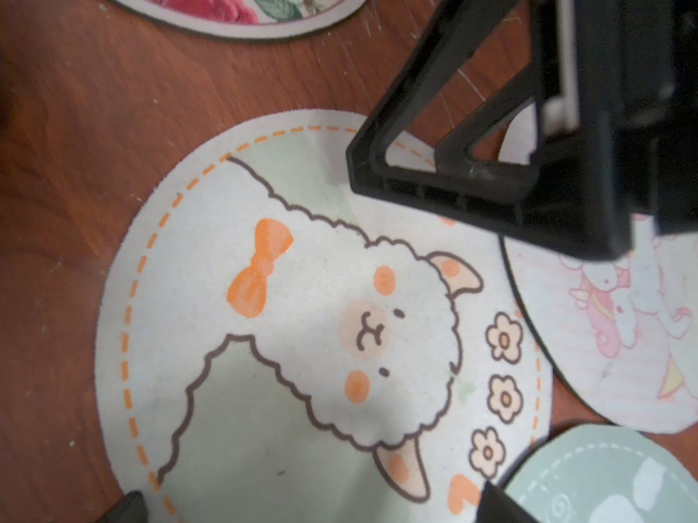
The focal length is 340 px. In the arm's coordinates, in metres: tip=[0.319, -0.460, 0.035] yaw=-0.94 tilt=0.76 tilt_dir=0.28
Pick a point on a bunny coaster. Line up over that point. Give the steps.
Bunny coaster: at (610, 518)
Where the gripper would land: (300, 482)
Offset right in the picture ≈ 0.139 m
Offset up in the picture ≈ -0.025 m
Picture right, in the arm's axes = (cos(yaw), sin(yaw)) = (cos(-0.94), sin(-0.94)) = (0.590, -0.808)
Picture up, in the arm's axes = (-sin(yaw), cos(yaw)) = (0.808, 0.590)
Move = offset right · picture right + offset up · picture up = 0.139 · (0.590, -0.808) + (-0.025) · (0.808, 0.590) = (0.062, -0.127) m
Target = tip + move = (0.319, -0.460) + (0.062, -0.127) = (0.381, -0.587) m
Length of the move = √(0.062² + (-0.127)²) = 0.141 m
Lined up already (within 0.02 m)? 0.141 ≥ 0.02, so no
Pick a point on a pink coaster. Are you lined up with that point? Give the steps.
Pink coaster: at (631, 331)
Where the gripper would land: (300, 482)
Offset right in the picture ≈ 0.173 m
Offset up in the picture ≈ 0.053 m
Picture right, in the arm's axes = (cos(yaw), sin(yaw)) = (cos(-0.94), sin(-0.94)) = (0.590, -0.808)
Picture up, in the arm's axes = (-sin(yaw), cos(yaw)) = (0.808, 0.590)
Move = offset right · picture right + offset up · picture up = 0.173 · (0.590, -0.808) + 0.053 · (0.808, 0.590) = (0.145, -0.109) m
Target = tip + move = (0.319, -0.460) + (0.145, -0.109) = (0.464, -0.569) m
Length of the move = √(0.145² + (-0.109)²) = 0.181 m
Lined up (within 0.02 m)? 0.181 ≥ 0.02, so no
